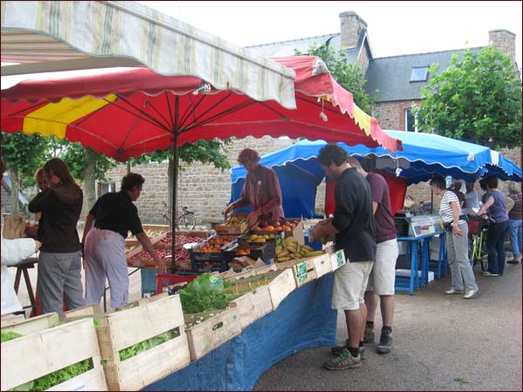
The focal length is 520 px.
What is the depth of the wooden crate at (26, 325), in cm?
249.2
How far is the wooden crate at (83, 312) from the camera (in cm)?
280.9
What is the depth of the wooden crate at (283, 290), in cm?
375.6
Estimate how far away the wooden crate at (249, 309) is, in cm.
332.2
